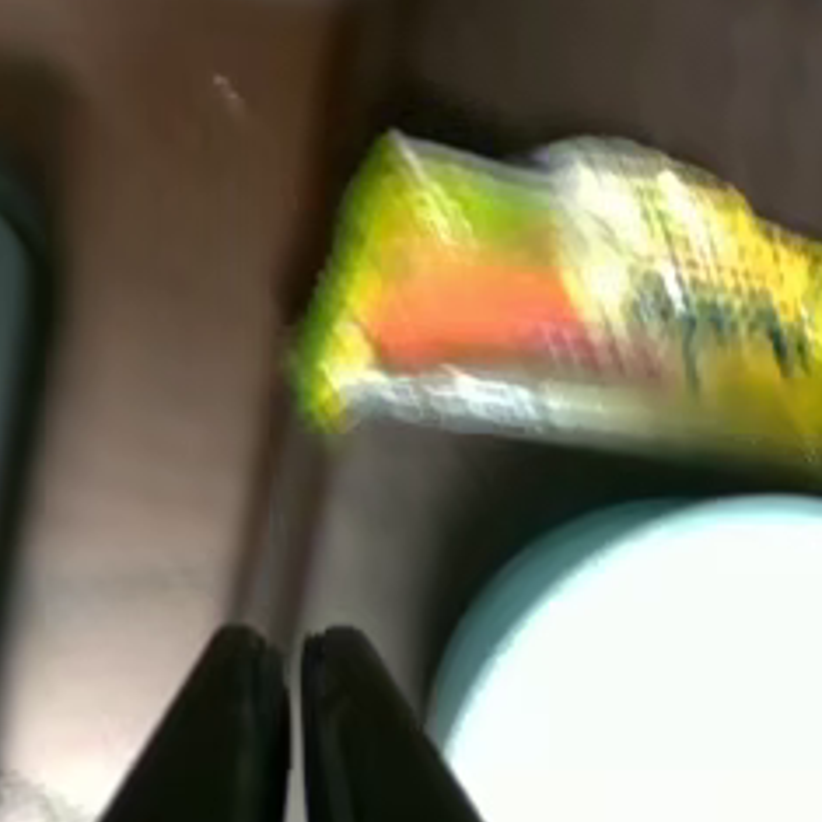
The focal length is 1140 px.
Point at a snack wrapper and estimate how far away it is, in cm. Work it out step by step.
Position in the image: (568, 299)
Edges: (601, 441), (631, 146)
Span in the image = √((631 - 601)² + (441 - 146)²) = 297 px
Real span ≈ 6.3 cm
Depth = focal length · real span / span in the image = 1140 · 6.3 / 297 = 24.2 cm
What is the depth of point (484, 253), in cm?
22.1
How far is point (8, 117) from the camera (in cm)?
22.6
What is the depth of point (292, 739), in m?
0.078
